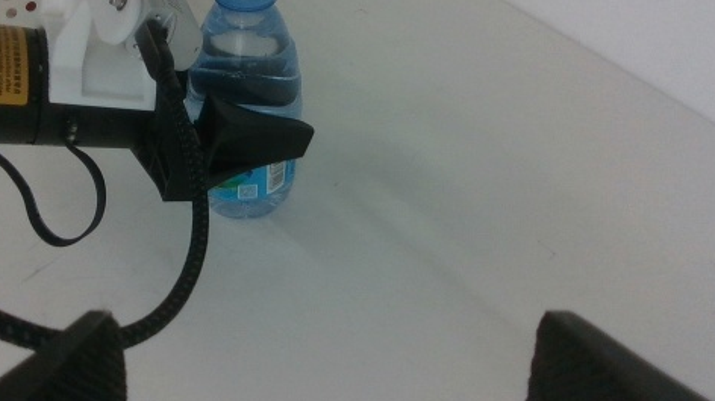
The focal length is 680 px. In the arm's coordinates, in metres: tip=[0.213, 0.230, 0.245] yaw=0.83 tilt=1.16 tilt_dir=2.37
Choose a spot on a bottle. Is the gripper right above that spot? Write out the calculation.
Bottle: pixel (246, 65)
Going straight down, the gripper lands: below the picture
Offset right in the picture ≈ -0.026 m
Offset up in the picture ≈ 0.219 m
Picture right, in the arm's axes = (cos(yaw), sin(yaw)) = (cos(0.83), sin(0.83)) = (0.675, 0.738)
Picture up, in the arm's axes = (-sin(yaw), cos(yaw)) = (-0.738, 0.675)
Move = offset right × picture right + offset up × picture up = -0.026 × (0.675, 0.738) + 0.219 × (-0.738, 0.675) = (-0.179, 0.129) m
New position = tip + move = (0.213, 0.230) + (-0.179, 0.129) = (0.034, 0.359) m
Length of the move = √((-0.179)² + 0.129²) = 0.221 m
Lined up (within 0.02 m)? 0.221 ≥ 0.02, so no
